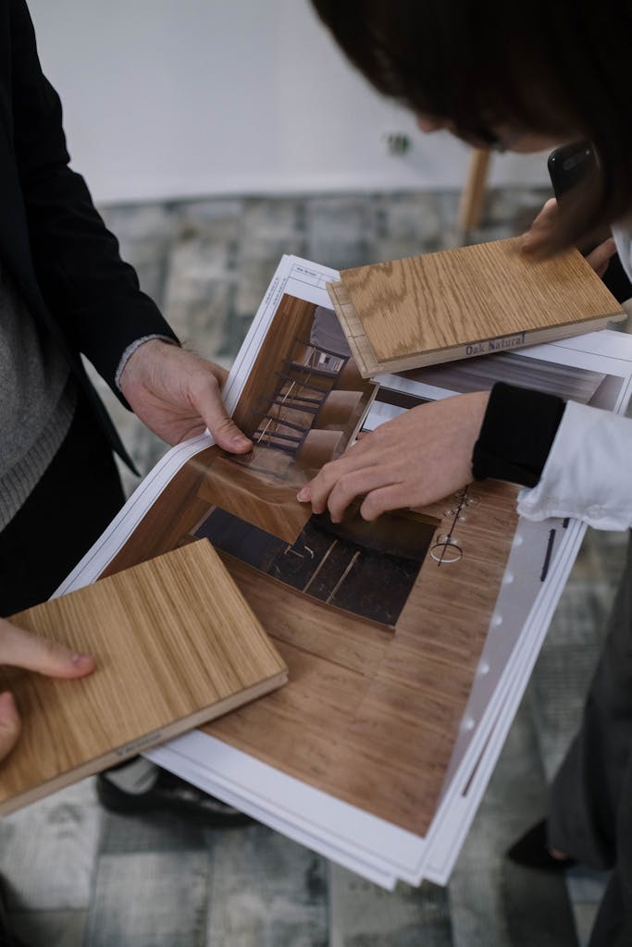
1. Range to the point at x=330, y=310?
900 mm
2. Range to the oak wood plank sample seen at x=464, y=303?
864 mm
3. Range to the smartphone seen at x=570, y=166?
842 mm
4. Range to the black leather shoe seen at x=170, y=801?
1245 mm
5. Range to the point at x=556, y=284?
870 mm
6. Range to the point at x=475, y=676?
730 mm
